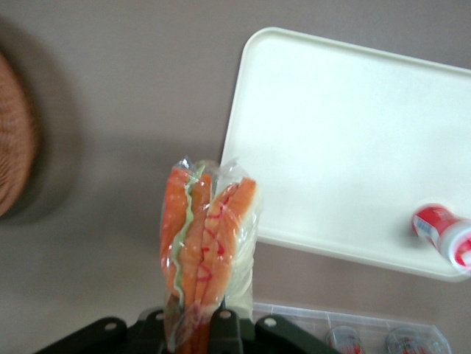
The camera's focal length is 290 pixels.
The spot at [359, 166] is 0.0 centimetres above the tabletop.
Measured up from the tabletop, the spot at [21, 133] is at 5.7 centimetres.
